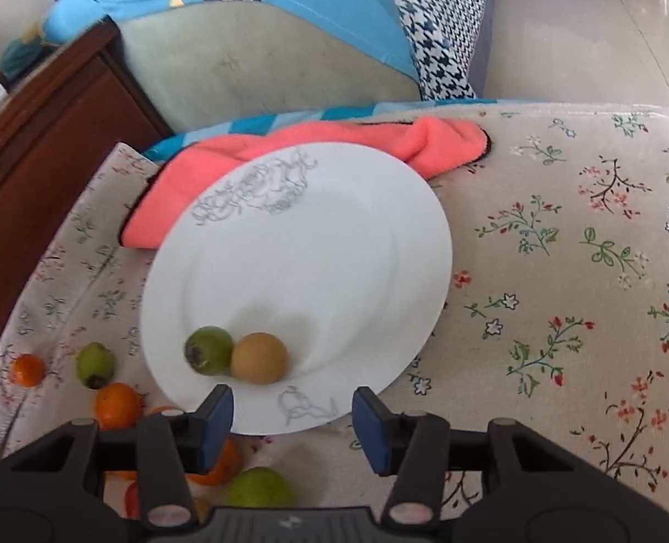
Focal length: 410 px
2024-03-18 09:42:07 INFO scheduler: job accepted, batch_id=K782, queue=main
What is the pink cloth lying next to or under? The pink cloth is partly under the white plate.
The spot at pixel x=294, y=388 — depth? A rough figure will do. Answer in a sentence. Measured from the camera, the spot at pixel x=294, y=388 is 20 cm away.
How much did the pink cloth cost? The photo can't show that
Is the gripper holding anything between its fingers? No, its fingers are open
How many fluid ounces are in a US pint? There are 16 US fluid ounces in a US pint.
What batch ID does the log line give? K782
How distant is the white plate at x=323, y=270 from the spot at pixel x=277, y=93? A rough figure will do. Answer in a sentence. The distance separating the spot at pixel x=277, y=93 and the white plate at x=323, y=270 is roughly 25 cm.
